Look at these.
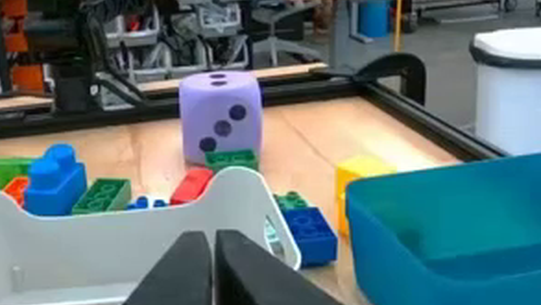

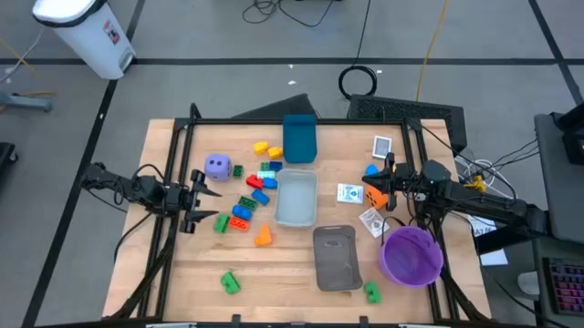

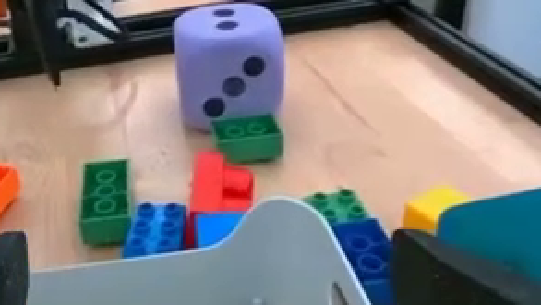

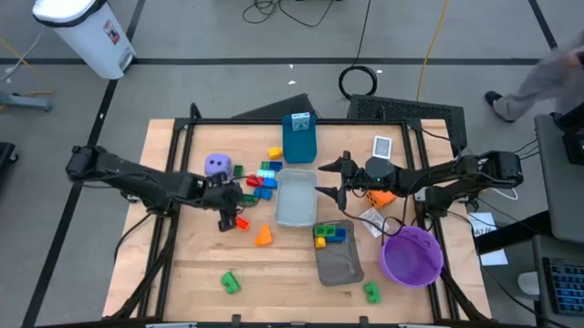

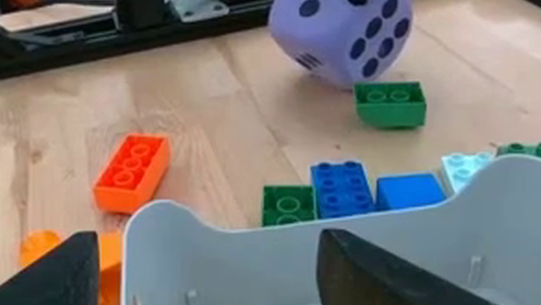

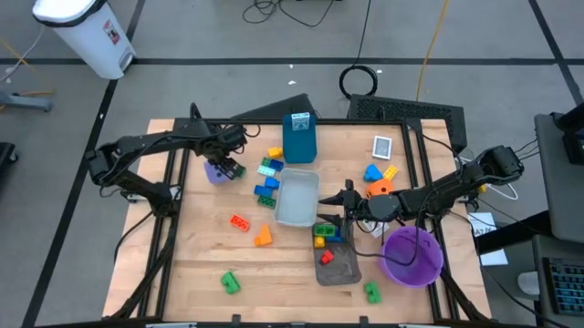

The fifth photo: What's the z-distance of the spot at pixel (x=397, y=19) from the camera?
0.47 m
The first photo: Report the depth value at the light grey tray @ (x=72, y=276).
0.40 m
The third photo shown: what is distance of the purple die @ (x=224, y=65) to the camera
0.44 m
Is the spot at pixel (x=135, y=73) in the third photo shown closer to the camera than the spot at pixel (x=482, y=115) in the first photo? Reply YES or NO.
YES
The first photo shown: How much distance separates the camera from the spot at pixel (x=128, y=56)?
2.32 m
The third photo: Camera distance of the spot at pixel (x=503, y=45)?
2.03 m
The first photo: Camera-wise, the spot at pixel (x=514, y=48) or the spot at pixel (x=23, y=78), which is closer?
the spot at pixel (x=514, y=48)
